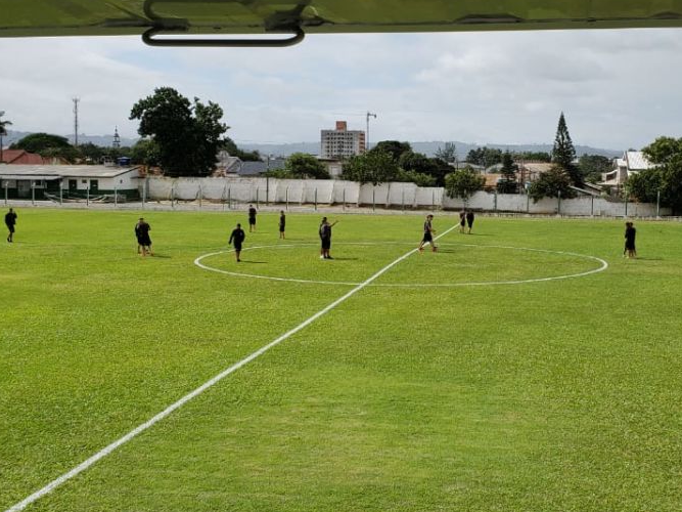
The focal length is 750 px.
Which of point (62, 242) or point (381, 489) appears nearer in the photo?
point (381, 489)

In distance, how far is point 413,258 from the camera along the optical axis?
29826 millimetres

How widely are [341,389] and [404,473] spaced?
3.48 metres

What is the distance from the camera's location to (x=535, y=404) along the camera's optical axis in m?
11.1

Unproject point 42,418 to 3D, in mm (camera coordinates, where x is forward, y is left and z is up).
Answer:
(10950, 4046, -2205)

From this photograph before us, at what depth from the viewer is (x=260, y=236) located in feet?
133

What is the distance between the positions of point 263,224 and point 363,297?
28.9 m

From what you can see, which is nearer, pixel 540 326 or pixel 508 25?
pixel 508 25

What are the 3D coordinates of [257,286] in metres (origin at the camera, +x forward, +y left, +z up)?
(22.61, 2.41, -0.87)

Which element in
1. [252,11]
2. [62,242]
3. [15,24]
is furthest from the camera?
[62,242]

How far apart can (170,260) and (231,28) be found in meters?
26.2

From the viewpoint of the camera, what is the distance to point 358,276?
2456 centimetres

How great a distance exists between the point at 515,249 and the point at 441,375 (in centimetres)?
2248

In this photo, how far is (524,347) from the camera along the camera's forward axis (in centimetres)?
1470

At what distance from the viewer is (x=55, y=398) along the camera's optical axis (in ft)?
38.9

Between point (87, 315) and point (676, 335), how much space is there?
13492 mm

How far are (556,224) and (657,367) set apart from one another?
42.0 meters

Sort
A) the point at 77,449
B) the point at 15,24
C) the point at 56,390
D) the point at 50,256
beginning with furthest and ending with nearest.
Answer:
1. the point at 50,256
2. the point at 56,390
3. the point at 77,449
4. the point at 15,24

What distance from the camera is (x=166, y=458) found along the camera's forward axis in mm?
9298

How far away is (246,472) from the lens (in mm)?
8795

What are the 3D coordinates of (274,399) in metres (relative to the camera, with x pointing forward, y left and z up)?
(11.52, 0.96, -2.14)

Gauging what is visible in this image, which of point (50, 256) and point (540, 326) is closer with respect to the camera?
point (540, 326)

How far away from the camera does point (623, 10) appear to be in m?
3.53
